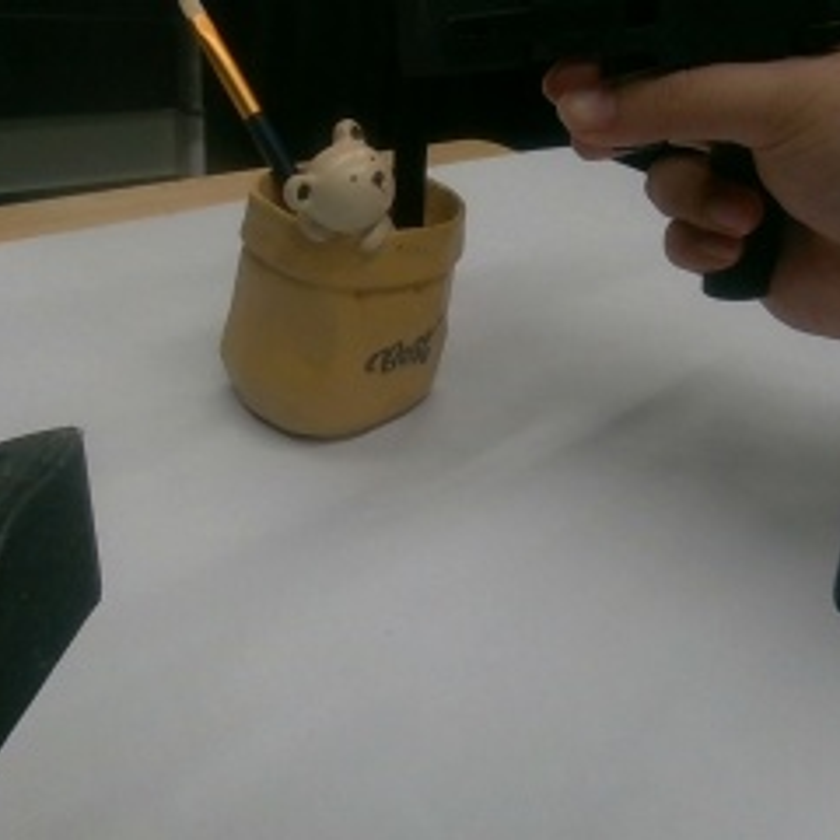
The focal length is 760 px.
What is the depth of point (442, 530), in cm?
24.4
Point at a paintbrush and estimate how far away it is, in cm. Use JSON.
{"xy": [225, 68], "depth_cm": 25.3}
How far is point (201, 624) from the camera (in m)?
0.201
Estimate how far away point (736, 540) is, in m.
0.259
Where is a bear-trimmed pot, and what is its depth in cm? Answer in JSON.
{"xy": [334, 327], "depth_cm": 24.7}
